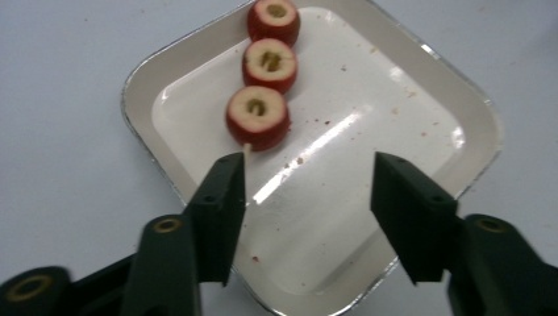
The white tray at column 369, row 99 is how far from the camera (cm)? Roughly 16.1 cm
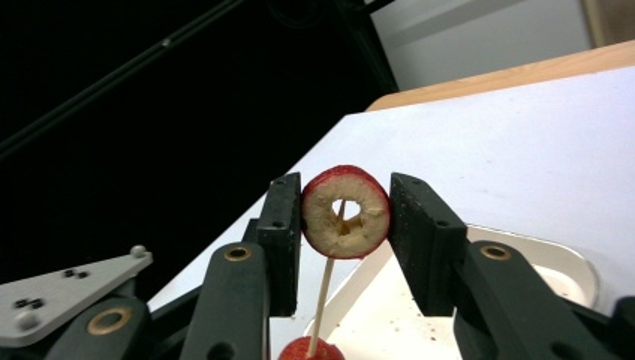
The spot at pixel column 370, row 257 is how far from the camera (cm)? Roughly 27.5 cm
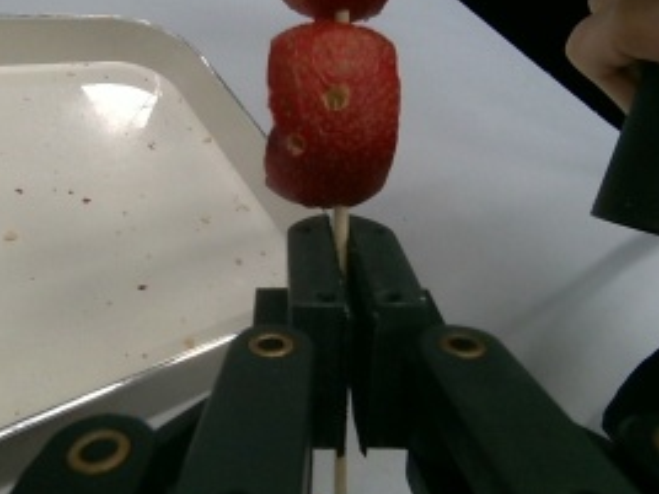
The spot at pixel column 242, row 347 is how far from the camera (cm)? Roughly 7.0 cm
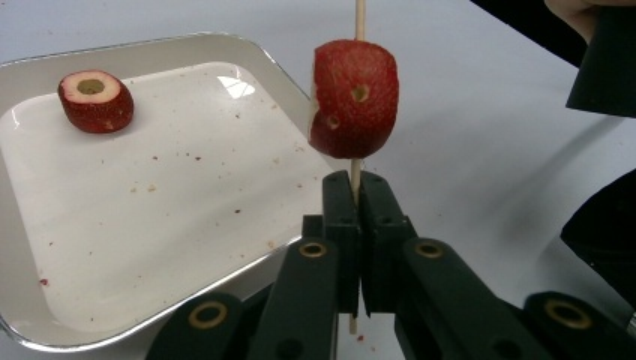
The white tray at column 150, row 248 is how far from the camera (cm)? Roughly 13.5 cm
